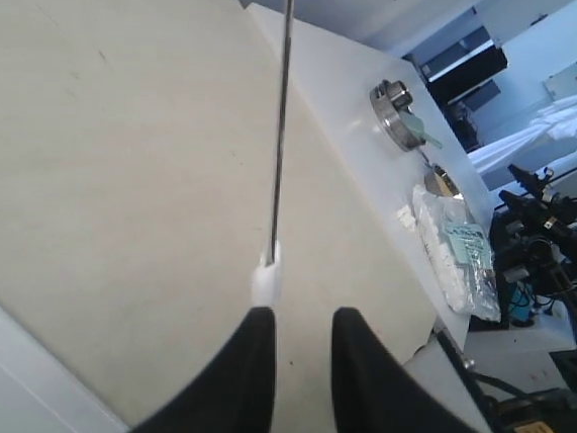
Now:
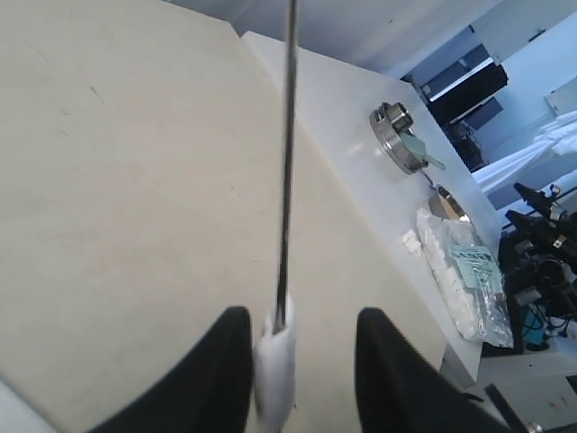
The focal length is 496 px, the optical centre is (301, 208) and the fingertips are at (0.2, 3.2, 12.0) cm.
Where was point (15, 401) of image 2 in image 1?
[35, 345]
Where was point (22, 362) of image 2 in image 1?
[40, 310]
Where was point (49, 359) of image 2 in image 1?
[65, 309]
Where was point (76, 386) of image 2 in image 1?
[90, 335]
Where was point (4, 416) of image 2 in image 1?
[23, 357]
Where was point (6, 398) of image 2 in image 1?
[26, 341]
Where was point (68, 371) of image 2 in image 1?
[83, 321]
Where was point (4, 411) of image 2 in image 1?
[23, 353]
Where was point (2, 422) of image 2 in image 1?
[23, 363]
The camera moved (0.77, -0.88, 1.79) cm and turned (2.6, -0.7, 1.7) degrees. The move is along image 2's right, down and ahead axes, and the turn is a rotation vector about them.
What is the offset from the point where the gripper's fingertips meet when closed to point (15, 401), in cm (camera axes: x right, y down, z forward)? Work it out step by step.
Match in image 1: (35, 345)
Lens distortion: small
Without the rotation = (35, 345) rotated by (-2.6, 0.7, -1.7) degrees = (44, 376)
Disparity in x = 44 - 15 = 29 px
Pixels from centre = 44 - 301 = -257 px
Depth = (focal length * move right - pixels from centre * move ahead) / disparity = (496 * 0.77 - (-257) * 1.79) / 29 = (381.92 - (-460.03)) / 29 = 841.95 / 29 = 29.0 cm
Right of the camera ≈ -16.5 cm
Down from the camera ≈ 11.1 cm
Offset = (right, down, depth) - fingertips = (-16.5, 11.1, 29.0) - (0.2, 3.2, 12.0) = (-16.7, 7.9, 17.0) cm
Would the fingertips close on that exact spot? no
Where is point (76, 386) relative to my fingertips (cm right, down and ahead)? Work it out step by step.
Match in image 1: (90, 335)
Lens distortion: small
Without the rotation = (90, 335) rotated by (-2.6, 0.7, -1.7) degrees = (99, 365)
Disparity in x = 99 - 76 = 23 px
Pixels from centre = 99 - 301 = -202 px
Depth = (focal length * move right - pixels from centre * move ahead) / disparity = (496 * 0.77 - (-202) * 1.79) / 23 = (381.92 - (-361.58)) / 23 = 743.5 / 23 = 32.3 cm
Right of the camera ≈ -14.5 cm
Down from the camera ≈ 11.4 cm
Offset = (right, down, depth) - fingertips = (-14.5, 11.4, 32.3) - (0.2, 3.2, 12.0) = (-14.7, 8.2, 20.3) cm
Would the fingertips close on that exact spot? no
